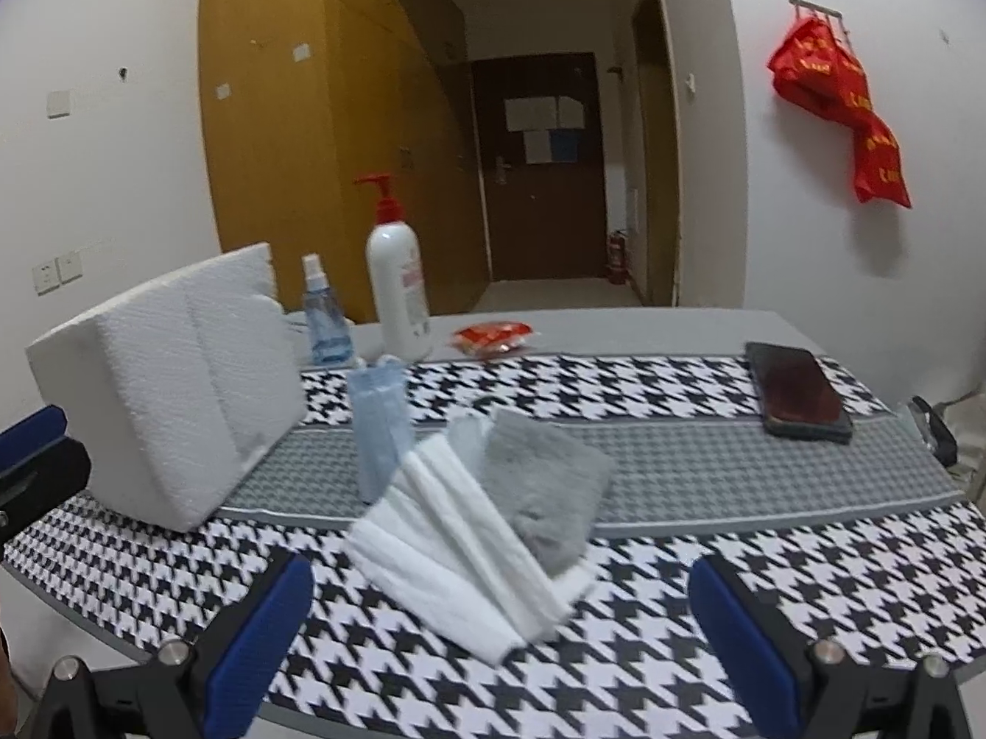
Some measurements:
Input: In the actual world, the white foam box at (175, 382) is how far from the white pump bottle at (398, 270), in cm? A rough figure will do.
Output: 24 centimeters
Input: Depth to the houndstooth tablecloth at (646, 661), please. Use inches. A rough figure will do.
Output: 6 inches
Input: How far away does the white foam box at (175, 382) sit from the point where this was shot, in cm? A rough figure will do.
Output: 24 centimeters
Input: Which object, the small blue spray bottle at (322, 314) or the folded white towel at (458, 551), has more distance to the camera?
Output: The small blue spray bottle
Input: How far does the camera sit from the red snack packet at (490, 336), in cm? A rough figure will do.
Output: 44 centimeters
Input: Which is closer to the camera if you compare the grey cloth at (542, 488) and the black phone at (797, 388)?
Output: The grey cloth
